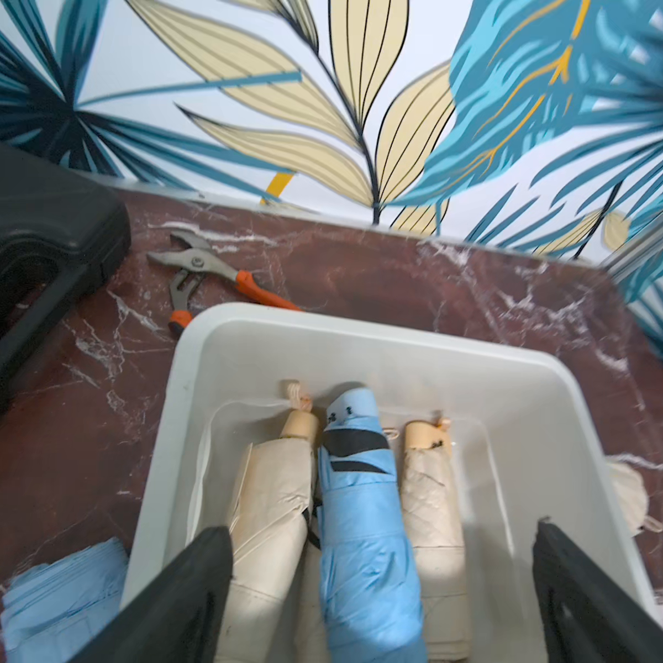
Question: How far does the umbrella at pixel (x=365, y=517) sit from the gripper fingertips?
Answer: 15.8 centimeters.

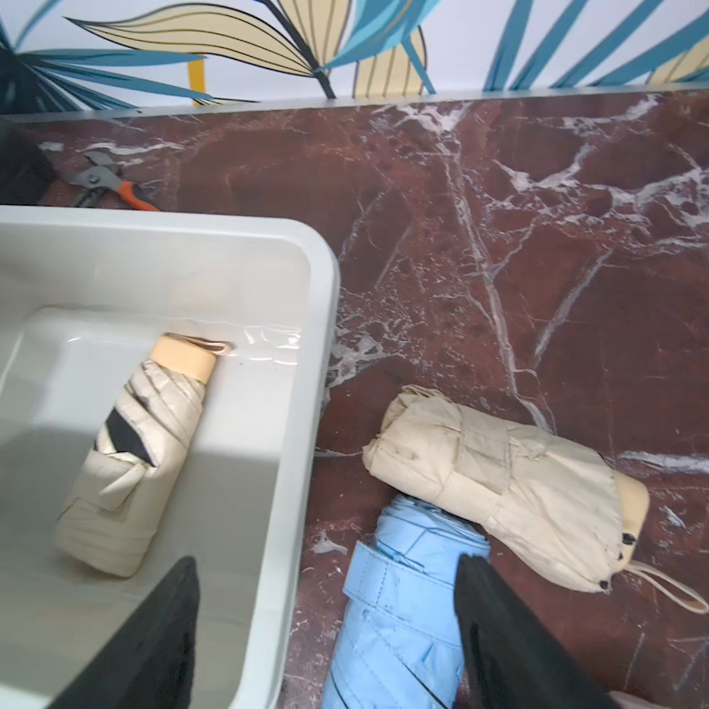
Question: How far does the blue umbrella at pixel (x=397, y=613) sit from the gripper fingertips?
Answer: 17.2 centimeters.

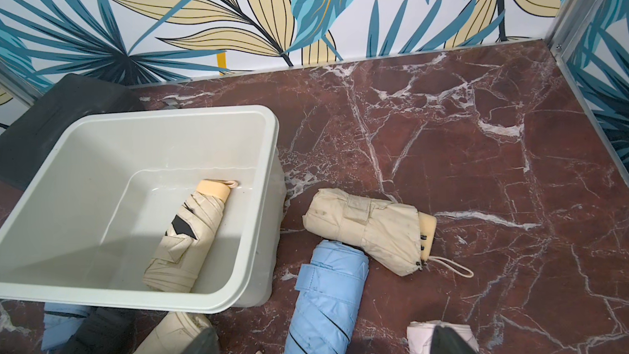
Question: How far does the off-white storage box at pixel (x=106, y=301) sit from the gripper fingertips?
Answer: 25.1 centimeters.

